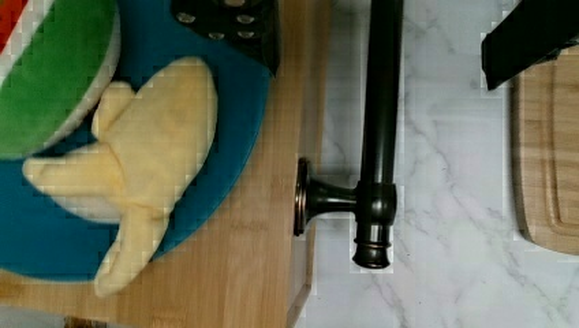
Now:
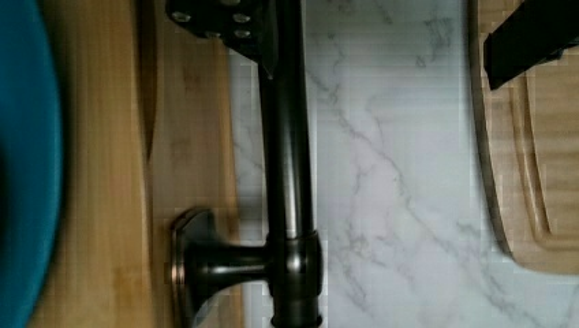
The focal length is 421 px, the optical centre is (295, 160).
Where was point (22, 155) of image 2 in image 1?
[237, 93]
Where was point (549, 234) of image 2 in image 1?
[560, 222]
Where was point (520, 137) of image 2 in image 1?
[545, 148]
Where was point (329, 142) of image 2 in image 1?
hidden
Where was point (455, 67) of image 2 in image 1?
[500, 92]
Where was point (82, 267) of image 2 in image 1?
[252, 172]
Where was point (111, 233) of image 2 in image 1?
[274, 152]
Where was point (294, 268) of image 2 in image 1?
[377, 203]
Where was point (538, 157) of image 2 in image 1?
[557, 164]
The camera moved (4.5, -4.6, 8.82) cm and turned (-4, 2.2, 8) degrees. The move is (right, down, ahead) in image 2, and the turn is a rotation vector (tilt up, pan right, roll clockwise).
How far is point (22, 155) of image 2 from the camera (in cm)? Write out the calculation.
In image 1: (237, 93)
Lens distortion: small
With the camera's turn undone = (237, 93) rotated by (4, -2.2, -8) degrees = (209, 72)
Disparity in x = 209 - 22 = 187 px
Pixels from centre = 209 - 295 = -86 px
Depth = (focal length × move right - pixels from centre × move ahead) / disparity = (421 × 4.5 - (-86) × 8.82) / 187 = (1894.5 - (-758.52)) / 187 = 2653.02 / 187 = 14.2 cm
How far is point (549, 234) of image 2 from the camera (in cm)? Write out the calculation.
In image 1: (560, 222)
Lens distortion: small
With the camera's turn undone = (560, 222) rotated by (4, -2.2, -8) degrees = (541, 156)
Disparity in y = 156 - 234 = -78 px
Pixels from centre = 156 - 160 = -4 px
Depth = (focal length × move down - pixels from centre × move ahead) / disparity = (421 × (-4.6) - (-4) × 8.82) / (-78) = (-1936.6 - (-35.28)) / (-78) = -1901.32 / (-78) = 24.4 cm
